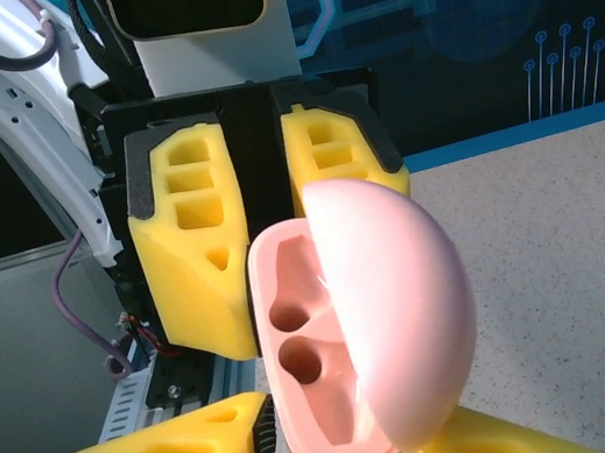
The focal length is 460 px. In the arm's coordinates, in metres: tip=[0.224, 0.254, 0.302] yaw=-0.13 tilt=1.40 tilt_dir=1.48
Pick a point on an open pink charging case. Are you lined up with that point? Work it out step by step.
Open pink charging case: at (357, 311)
Where the gripper would land if lowered straight down: (330, 415)
Offset right in the image ≈ 0.012 m
Offset up in the image ≈ -0.010 m (measured parallel to the ground, though from here the point appears above the landing spot)
Image right, in the arm's axes = (cos(yaw), sin(yaw)) = (cos(-0.13), sin(-0.13)) = (0.992, -0.130)
Image up, in the arm's axes = (-sin(yaw), cos(yaw)) = (0.130, 0.992)
Move = offset right × image right + offset up × image up = 0.012 × (0.992, -0.130) + (-0.010) × (0.130, 0.992) = (0.011, -0.011) m
Goal = tip + move = (0.224, 0.254) + (0.011, -0.011) = (0.235, 0.243) m
Length of the move = √(0.011² + (-0.011)²) = 0.016 m
Lined up (within 0.02 m)? 0.016 < 0.02, so yes
